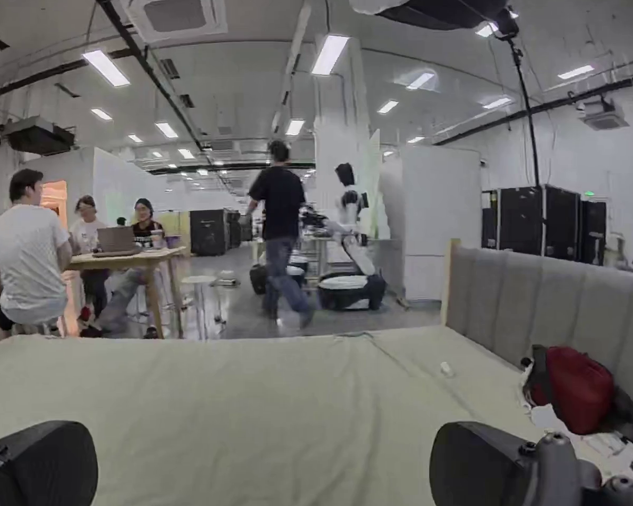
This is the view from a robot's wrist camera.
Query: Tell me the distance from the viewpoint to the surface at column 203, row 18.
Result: 2.47 m
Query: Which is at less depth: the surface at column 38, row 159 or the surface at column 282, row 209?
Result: the surface at column 282, row 209
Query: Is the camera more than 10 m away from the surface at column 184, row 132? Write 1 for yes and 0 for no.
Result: 0
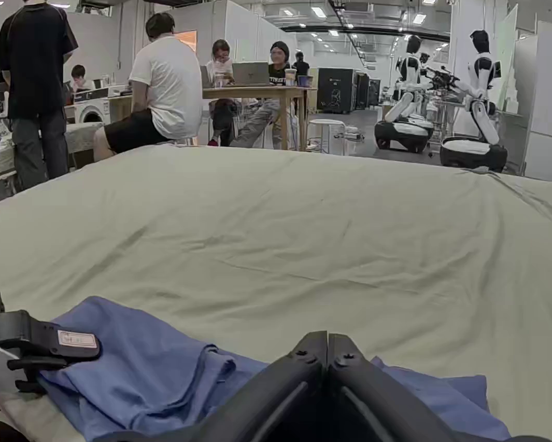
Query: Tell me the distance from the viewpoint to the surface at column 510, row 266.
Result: 0.39 m
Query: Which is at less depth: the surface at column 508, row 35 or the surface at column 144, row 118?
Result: the surface at column 144, row 118
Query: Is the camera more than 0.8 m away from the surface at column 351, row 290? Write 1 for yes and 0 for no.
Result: 0
